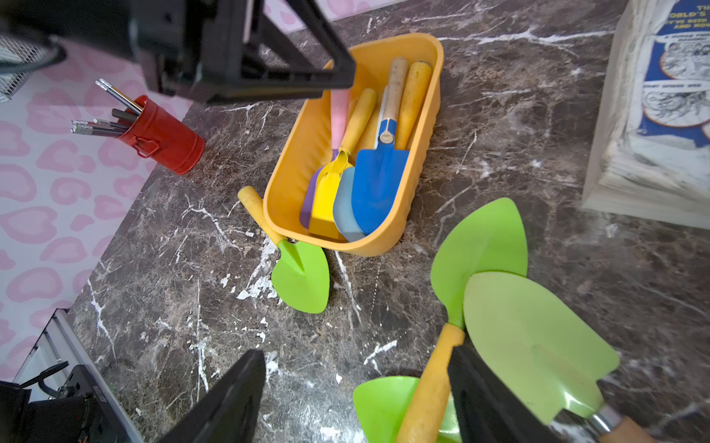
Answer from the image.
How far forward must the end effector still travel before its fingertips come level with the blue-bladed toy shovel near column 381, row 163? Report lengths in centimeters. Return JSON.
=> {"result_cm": 20.3}
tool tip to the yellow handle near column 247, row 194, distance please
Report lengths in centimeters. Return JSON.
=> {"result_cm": 30.3}
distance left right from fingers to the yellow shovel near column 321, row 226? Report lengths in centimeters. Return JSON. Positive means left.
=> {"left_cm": 3.8}
